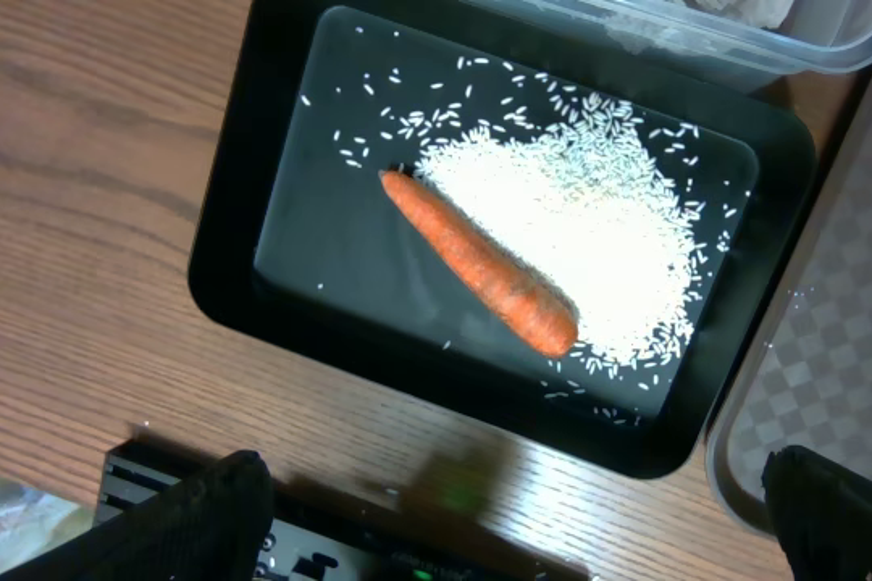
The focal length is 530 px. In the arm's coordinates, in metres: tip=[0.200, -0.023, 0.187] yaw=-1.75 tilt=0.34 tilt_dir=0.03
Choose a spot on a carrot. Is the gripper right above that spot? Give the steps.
Carrot: at (530, 309)
Going straight down, the gripper lands at: (537, 316)
Error right in the picture ≈ -0.004 m
Error up in the picture ≈ 0.004 m
Picture right, in the arm's axes = (cos(yaw), sin(yaw)) = (cos(-1.75), sin(-1.75)) = (-0.178, -0.984)
Picture up, in the arm's axes = (-sin(yaw), cos(yaw)) = (0.984, -0.178)
Move = error right × picture right + error up × picture up = -0.004 × (-0.178, -0.984) + 0.004 × (0.984, -0.178) = (0.005, 0.003) m
Target = tip + move = (0.200, -0.023) + (0.005, 0.003) = (0.205, -0.020) m
Length of the move = √(0.005² + 0.003²) = 0.006 m
Lined up (within 0.02 m)? 0.006 < 0.02, so yes
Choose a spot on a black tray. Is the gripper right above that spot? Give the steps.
Black tray: at (301, 280)
Going straight down, the gripper lands at: (537, 316)
Error right in the picture ≈ -0.138 m
Error up in the picture ≈ 0.014 m
Picture right, in the arm's axes = (cos(yaw), sin(yaw)) = (cos(-1.75), sin(-1.75)) = (-0.178, -0.984)
Picture up, in the arm's axes = (-sin(yaw), cos(yaw)) = (0.984, -0.178)
Move = error right × picture right + error up × picture up = -0.138 × (-0.178, -0.984) + 0.014 × (0.984, -0.178) = (0.038, 0.133) m
Target = tip + move = (0.200, -0.023) + (0.038, 0.133) = (0.238, 0.110) m
Length of the move = √(0.038² + 0.133²) = 0.138 m
Lined up (within 0.02 m)? 0.138 ≥ 0.02, so no
